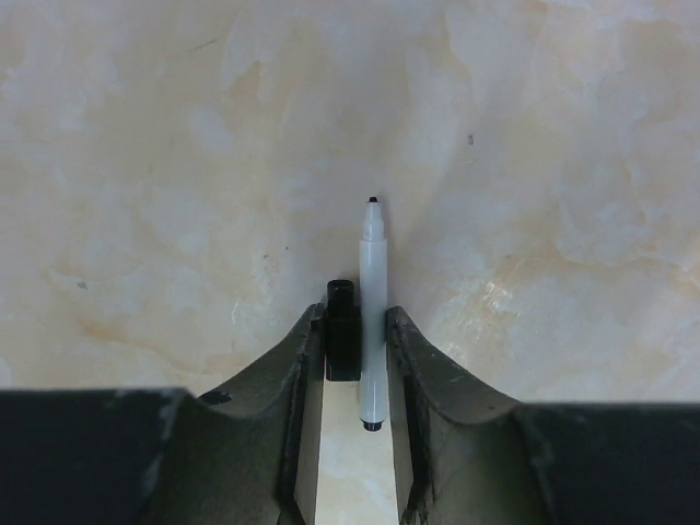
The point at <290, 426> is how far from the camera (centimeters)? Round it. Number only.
7
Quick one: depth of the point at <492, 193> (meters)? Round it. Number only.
0.14
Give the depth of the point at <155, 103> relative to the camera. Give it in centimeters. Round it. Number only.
13
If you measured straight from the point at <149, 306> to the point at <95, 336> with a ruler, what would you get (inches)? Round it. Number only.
1
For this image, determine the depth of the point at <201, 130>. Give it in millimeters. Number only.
136
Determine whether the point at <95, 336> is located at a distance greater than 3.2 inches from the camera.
Yes.
